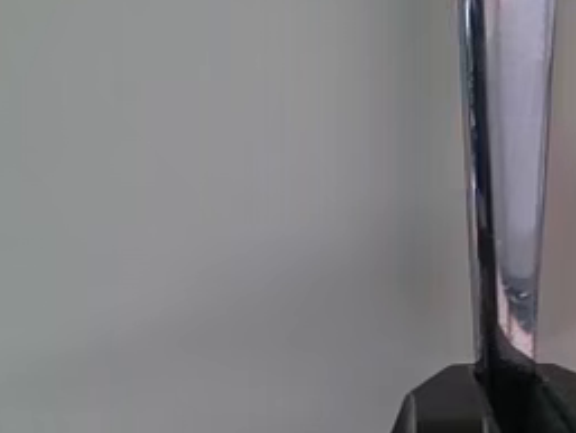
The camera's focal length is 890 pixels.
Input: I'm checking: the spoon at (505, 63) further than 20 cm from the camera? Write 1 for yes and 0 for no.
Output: 0
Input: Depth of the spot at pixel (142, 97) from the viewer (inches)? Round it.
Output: 4 in
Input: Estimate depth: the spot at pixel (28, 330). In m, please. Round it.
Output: 0.10 m
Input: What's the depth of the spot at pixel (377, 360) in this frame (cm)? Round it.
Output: 11 cm
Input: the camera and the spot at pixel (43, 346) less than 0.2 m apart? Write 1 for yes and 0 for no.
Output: 1
